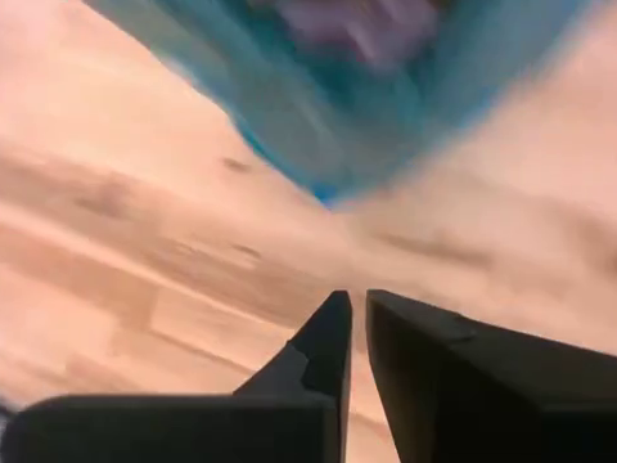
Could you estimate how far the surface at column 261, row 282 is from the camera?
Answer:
about 14.7 in
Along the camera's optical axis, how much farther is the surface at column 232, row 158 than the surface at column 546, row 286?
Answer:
about 2.0 in
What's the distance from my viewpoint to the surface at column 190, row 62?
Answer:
about 14.8 in
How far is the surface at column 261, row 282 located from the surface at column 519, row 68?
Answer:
about 10.8 in
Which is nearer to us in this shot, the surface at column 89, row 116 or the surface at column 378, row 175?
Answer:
the surface at column 378, row 175
